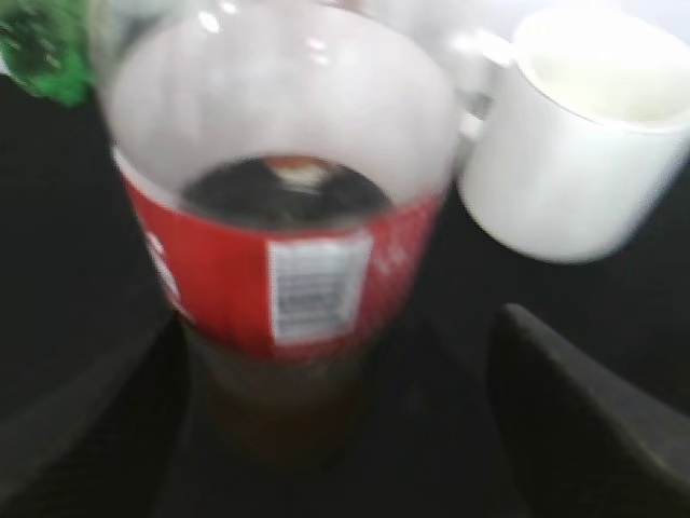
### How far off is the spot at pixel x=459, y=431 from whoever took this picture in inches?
6.4

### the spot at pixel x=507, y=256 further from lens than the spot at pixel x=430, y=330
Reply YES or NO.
YES

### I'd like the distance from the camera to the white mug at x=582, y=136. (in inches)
6.7

